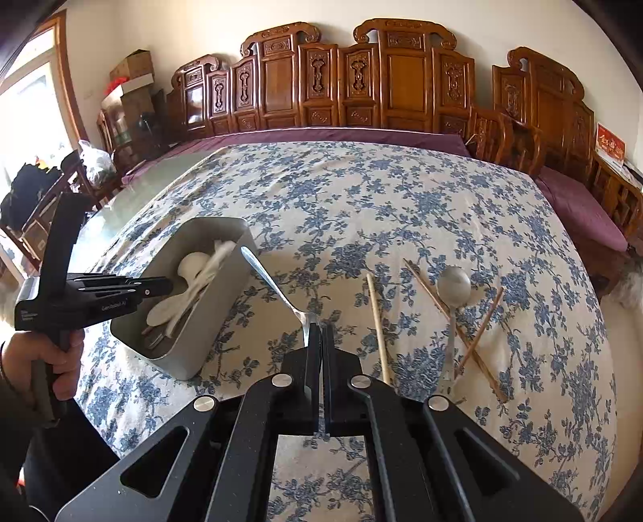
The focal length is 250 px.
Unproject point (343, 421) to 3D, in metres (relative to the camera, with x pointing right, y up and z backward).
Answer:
(0.007, -0.047, -0.066)

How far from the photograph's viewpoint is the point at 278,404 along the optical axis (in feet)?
0.236

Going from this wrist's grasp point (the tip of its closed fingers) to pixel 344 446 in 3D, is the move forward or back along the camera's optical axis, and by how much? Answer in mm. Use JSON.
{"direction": "forward", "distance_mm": 39}

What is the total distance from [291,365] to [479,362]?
20.7 cm

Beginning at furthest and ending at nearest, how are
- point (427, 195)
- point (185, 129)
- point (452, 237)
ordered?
point (185, 129) → point (427, 195) → point (452, 237)

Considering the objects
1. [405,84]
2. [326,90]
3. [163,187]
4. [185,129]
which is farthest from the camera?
[185,129]

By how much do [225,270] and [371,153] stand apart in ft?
1.541

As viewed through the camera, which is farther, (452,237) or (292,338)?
(452,237)

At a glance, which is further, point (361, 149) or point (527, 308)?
point (361, 149)

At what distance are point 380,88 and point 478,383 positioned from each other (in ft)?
4.261

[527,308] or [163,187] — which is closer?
[527,308]

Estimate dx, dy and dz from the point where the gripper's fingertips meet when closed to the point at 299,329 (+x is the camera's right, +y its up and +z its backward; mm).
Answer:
(-22, -25, -123)

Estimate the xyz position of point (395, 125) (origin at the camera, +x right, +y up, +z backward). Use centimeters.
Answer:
(38.0, 73.6, -105.4)

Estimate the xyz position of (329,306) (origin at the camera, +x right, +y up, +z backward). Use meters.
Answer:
(0.010, -0.038, -0.269)

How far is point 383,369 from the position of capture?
0.211 metres

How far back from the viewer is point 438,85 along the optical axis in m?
0.849

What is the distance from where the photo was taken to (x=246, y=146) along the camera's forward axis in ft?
2.317

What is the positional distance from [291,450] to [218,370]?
11.1 centimetres

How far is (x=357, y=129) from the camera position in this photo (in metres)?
1.069

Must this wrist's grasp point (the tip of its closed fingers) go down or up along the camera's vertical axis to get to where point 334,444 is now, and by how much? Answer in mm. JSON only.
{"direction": "down", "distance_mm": 108}

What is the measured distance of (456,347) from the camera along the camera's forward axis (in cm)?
21.5

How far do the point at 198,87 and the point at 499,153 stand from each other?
1.837 m

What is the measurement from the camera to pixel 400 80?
2.969 ft

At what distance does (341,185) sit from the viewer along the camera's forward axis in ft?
1.479

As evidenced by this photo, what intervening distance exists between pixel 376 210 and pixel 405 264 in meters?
0.118

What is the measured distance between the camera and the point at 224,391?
8.25 inches

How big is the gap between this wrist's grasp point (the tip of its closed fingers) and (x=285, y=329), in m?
0.133
